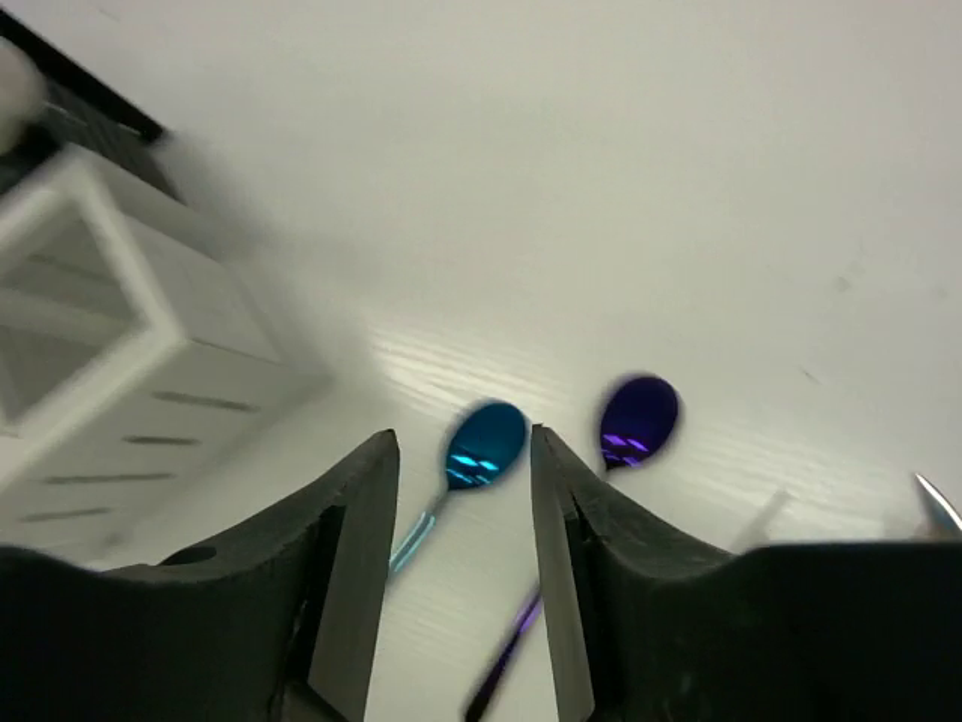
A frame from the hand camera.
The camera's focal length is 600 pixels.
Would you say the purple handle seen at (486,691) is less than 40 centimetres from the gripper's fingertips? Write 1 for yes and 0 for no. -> 1
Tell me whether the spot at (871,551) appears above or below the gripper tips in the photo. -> Below.
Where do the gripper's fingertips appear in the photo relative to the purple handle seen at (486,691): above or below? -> Above.
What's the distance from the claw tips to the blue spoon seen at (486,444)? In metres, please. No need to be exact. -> 0.18 metres.
